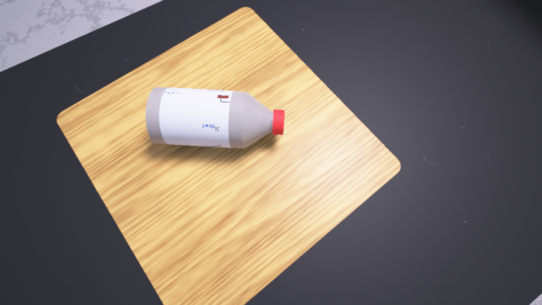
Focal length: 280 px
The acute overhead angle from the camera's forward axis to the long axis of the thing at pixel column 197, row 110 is 89 degrees.
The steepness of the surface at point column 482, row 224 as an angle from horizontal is 0 degrees.
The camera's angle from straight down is 19 degrees.
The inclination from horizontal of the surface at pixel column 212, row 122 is 33 degrees.
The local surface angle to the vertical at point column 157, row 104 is 86 degrees.
